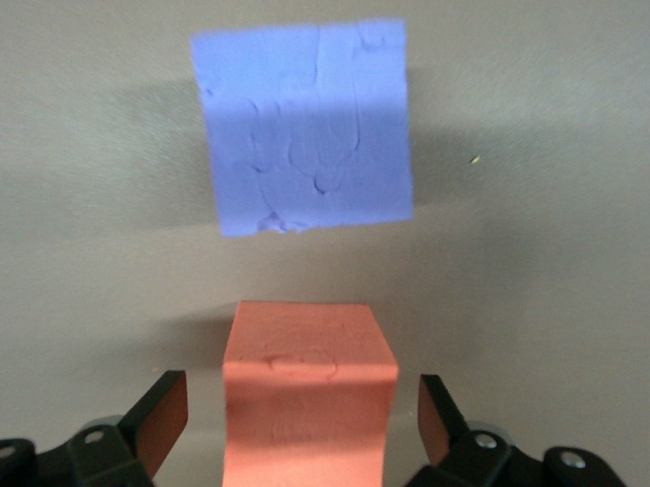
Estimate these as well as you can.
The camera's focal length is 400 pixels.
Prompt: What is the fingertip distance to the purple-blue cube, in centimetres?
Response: 10.9 cm

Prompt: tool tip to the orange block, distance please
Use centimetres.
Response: 2.9 cm

